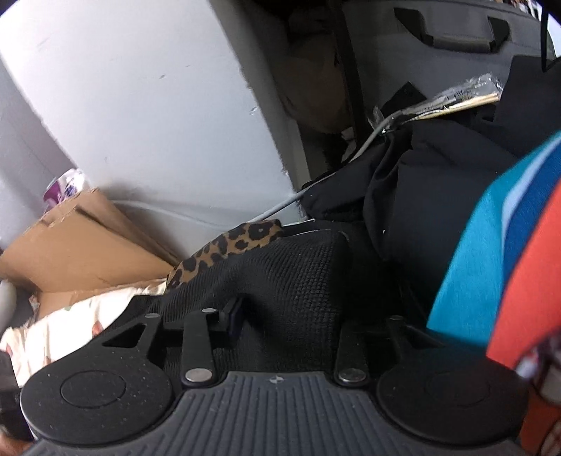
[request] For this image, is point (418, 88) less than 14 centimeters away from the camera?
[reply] No.
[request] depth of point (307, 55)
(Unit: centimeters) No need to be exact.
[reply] 41 centimeters or so.
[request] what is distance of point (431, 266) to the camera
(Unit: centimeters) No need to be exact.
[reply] About 19 centimeters from the camera.
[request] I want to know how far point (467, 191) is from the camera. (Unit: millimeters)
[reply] Estimated at 158 millimeters.
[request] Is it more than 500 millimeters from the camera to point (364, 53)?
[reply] No.
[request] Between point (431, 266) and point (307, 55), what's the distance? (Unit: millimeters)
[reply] Roughly 439 millimeters in a straight line.
